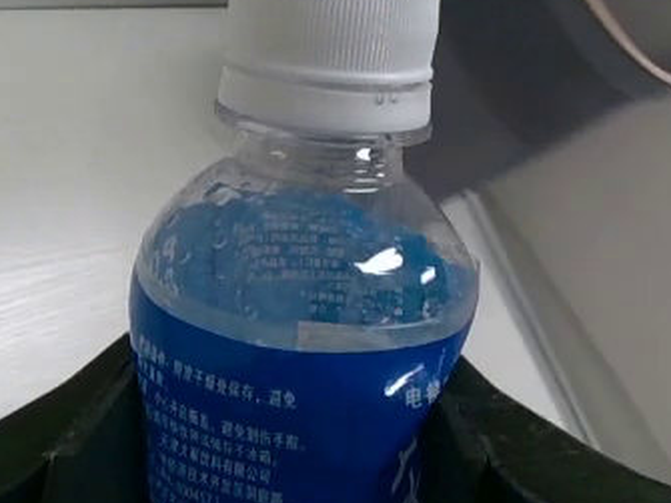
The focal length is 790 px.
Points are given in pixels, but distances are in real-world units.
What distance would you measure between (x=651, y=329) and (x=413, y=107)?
764mm

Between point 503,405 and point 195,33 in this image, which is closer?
point 503,405

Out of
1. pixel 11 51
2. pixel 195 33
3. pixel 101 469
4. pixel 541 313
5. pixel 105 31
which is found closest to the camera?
pixel 101 469

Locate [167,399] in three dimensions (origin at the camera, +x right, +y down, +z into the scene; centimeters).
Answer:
(-2.4, 2.1, 11.1)

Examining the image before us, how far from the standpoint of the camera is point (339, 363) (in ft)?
0.335

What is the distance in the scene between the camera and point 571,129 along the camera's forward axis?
52.6cm

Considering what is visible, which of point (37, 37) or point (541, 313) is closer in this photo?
point (37, 37)

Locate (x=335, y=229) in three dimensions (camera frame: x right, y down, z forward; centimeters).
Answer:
(0.0, -0.3, 10.9)

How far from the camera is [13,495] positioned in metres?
0.070

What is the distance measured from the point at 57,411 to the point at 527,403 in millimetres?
712

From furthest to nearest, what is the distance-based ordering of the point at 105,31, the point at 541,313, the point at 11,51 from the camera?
the point at 541,313 > the point at 105,31 > the point at 11,51

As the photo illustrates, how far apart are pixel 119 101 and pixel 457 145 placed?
0.256m

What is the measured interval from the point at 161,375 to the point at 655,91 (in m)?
0.446

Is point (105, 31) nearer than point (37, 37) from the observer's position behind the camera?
No

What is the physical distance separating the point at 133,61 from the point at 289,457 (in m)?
0.562

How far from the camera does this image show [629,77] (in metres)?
0.471

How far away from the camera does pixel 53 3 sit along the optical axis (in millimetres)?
589

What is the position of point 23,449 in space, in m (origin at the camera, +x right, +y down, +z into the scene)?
(-0.035, 0.022, 0.086)

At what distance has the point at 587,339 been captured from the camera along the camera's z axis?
84.9 cm

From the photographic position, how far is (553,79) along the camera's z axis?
497mm

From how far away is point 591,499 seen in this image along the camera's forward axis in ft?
0.221

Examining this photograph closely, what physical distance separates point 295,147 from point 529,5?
1.345 ft

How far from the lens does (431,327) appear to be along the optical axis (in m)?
0.110
